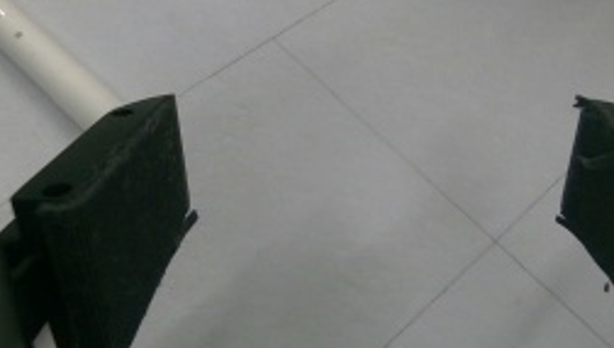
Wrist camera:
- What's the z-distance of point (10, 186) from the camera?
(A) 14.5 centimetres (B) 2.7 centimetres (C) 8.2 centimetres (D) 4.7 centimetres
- (A)
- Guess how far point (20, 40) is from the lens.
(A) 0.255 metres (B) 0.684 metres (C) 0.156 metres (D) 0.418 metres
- (C)
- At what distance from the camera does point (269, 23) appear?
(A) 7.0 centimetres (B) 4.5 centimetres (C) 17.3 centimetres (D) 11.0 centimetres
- (C)
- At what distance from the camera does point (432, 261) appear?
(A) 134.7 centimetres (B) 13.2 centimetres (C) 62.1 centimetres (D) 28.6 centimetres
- (B)
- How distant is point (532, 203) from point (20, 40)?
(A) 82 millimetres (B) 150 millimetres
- (B)
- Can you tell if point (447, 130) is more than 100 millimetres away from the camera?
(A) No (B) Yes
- (B)
